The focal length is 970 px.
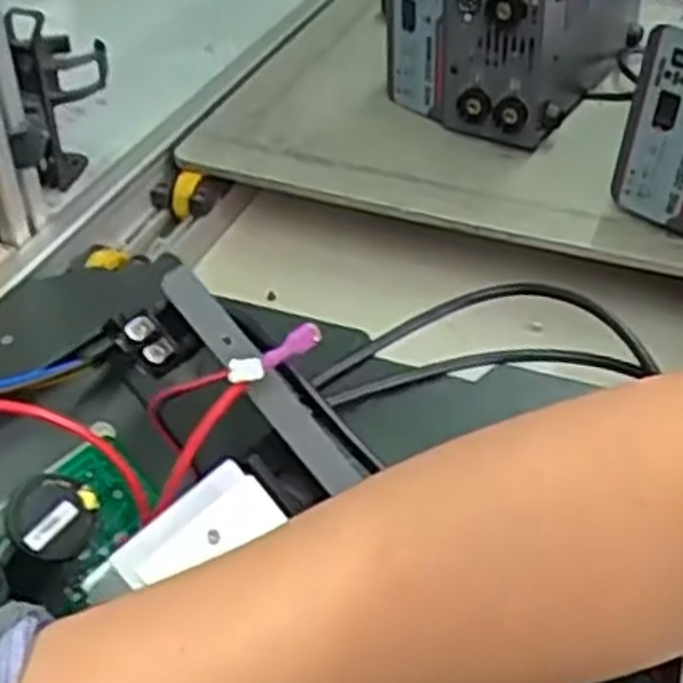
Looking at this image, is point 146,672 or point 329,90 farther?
point 329,90

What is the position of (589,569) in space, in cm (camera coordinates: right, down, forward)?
(6.7, 6.2, 26.3)

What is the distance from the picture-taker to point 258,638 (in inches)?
9.89

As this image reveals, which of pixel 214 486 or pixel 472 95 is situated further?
pixel 472 95

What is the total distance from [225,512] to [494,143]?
615 mm

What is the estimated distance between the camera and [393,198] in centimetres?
80.9

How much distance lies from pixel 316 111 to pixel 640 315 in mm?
354

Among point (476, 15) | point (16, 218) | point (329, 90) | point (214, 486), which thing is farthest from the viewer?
point (329, 90)

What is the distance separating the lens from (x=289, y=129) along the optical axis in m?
0.88

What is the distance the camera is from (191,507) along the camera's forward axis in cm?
32.8

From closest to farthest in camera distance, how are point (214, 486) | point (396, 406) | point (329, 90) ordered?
point (214, 486)
point (396, 406)
point (329, 90)

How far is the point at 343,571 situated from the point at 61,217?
1.872 ft

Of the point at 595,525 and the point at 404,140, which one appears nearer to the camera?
the point at 595,525

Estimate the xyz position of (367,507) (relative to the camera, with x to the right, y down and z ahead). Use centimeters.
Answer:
(0.8, 4.7, 27.5)

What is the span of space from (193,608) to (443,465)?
0.08 m

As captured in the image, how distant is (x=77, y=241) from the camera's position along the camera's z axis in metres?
0.77

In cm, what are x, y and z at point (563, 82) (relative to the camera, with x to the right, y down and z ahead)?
(22.0, -25.6, 94.7)

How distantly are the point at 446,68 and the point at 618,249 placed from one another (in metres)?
0.24

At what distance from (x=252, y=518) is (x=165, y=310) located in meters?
0.08

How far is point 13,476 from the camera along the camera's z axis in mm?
391

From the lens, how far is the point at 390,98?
933mm

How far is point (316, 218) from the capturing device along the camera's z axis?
83.8 centimetres

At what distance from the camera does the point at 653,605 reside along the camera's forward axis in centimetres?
26.9
